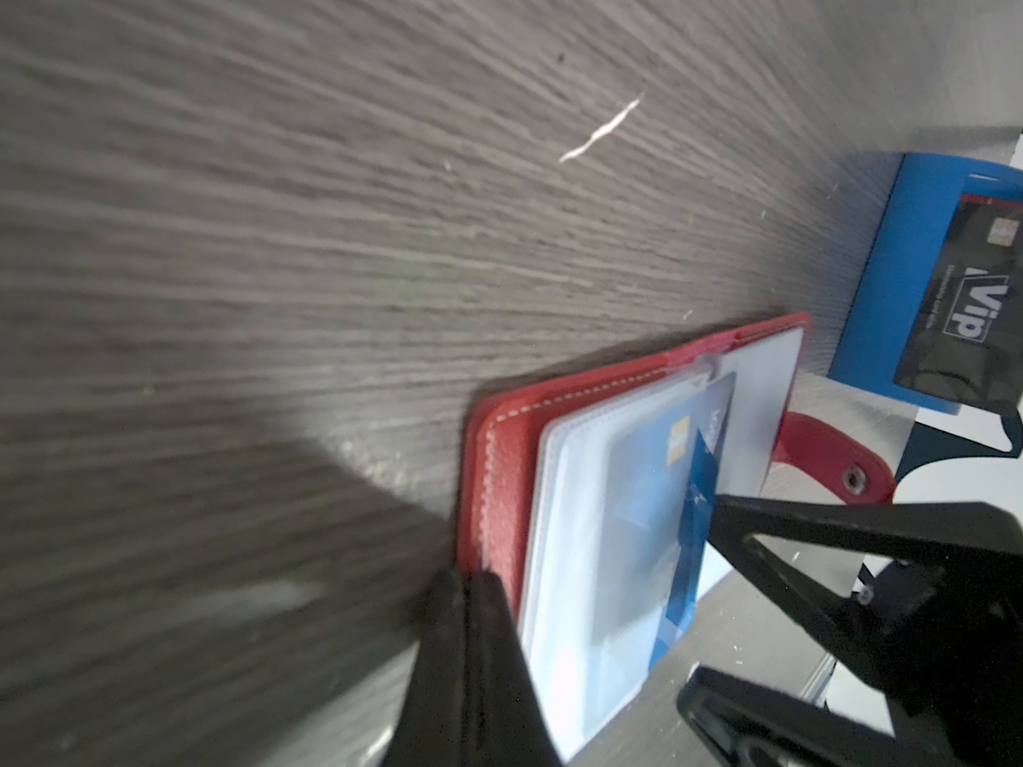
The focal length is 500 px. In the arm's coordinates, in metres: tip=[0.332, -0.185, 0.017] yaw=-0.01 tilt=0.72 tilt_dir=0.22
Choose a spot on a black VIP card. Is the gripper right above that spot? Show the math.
Black VIP card: pixel (973, 305)
Where the gripper would land: (450, 608)
Offset right in the image ≈ 0.265 m
Offset up in the image ≈ 0.017 m
Image right, in the arm's axes = (cos(yaw), sin(yaw)) = (cos(-0.01), sin(-0.01)) = (1.000, -0.010)
Image up, in the arm's axes = (-sin(yaw), cos(yaw)) = (0.010, 1.000)
Move = offset right × image right + offset up × image up = 0.265 × (1.000, -0.010) + 0.017 × (0.010, 1.000) = (0.265, 0.014) m
Target = tip + move = (0.332, -0.185) + (0.265, 0.014) = (0.597, -0.171) m
Distance to move = √(0.265² + 0.014²) = 0.265 m
Lined up (within 0.02 m)? 0.265 ≥ 0.02, so no
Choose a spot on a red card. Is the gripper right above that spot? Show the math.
Red card: pixel (990, 202)
Where the gripper would land: (450, 608)
Offset right in the image ≈ 0.275 m
Offset up in the image ≈ 0.058 m
Image right, in the arm's axes = (cos(yaw), sin(yaw)) = (cos(-0.01), sin(-0.01)) = (1.000, -0.010)
Image up, in the arm's axes = (-sin(yaw), cos(yaw)) = (0.010, 1.000)
Move = offset right × image right + offset up × image up = 0.275 × (1.000, -0.010) + 0.058 × (0.010, 1.000) = (0.276, 0.055) m
Target = tip + move = (0.332, -0.185) + (0.276, 0.055) = (0.608, -0.130) m
Distance to move = √(0.276² + 0.055²) = 0.281 m
Lined up (within 0.02 m)? 0.281 ≥ 0.02, so no
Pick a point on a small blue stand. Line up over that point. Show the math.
Small blue stand: pixel (888, 283)
Where the gripper would land: (450, 608)
Offset right in the image ≈ 0.249 m
Offset up in the image ≈ 0.023 m
Image right, in the arm's axes = (cos(yaw), sin(yaw)) = (cos(-0.01), sin(-0.01)) = (1.000, -0.010)
Image up, in the arm's axes = (-sin(yaw), cos(yaw)) = (0.010, 1.000)
Move = offset right × image right + offset up × image up = 0.249 × (1.000, -0.010) + 0.023 × (0.010, 1.000) = (0.249, 0.021) m
Target = tip + move = (0.332, -0.185) + (0.249, 0.021) = (0.581, -0.164) m
Distance to move = √(0.249² + 0.021²) = 0.250 m
Lined up to begin with (within 0.02 m)? 0.250 ≥ 0.02, so no
